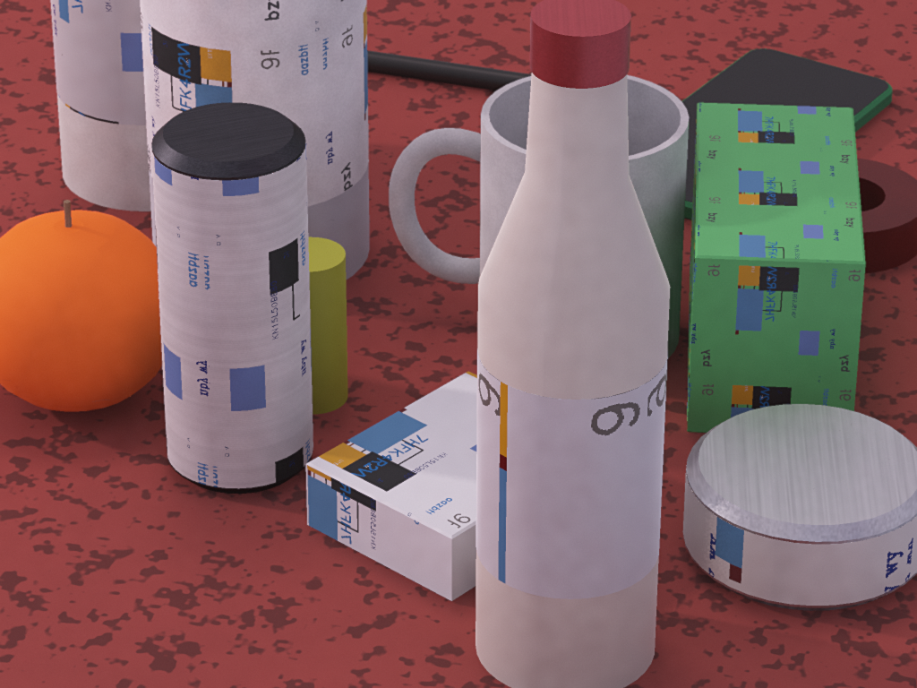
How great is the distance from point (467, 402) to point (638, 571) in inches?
5.60

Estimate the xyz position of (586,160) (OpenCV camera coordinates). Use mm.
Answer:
(38, -55, 967)

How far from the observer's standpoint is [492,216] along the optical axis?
1.207 meters

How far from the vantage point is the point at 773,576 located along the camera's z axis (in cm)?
108.6

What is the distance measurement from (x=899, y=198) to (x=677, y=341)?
5.06 inches

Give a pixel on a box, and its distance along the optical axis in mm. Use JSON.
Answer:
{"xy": [774, 261], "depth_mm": 1152}

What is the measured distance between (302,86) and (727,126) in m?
0.164

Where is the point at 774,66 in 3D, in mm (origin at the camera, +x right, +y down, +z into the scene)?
(141, -124, 1440)

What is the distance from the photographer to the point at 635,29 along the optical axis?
58.75 inches

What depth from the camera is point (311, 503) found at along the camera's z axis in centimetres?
113.1

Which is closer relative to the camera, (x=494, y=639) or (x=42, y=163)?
(x=494, y=639)

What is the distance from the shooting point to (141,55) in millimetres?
1302

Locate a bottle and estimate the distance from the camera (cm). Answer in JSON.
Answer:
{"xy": [571, 380], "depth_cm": 98.9}

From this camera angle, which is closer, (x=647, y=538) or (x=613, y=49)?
(x=613, y=49)

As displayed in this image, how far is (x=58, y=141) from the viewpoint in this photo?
54.84 inches

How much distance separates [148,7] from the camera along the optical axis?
1.235m

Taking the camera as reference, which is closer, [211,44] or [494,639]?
[494,639]

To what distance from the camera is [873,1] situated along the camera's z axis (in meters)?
1.520

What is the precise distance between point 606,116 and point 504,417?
0.105 metres
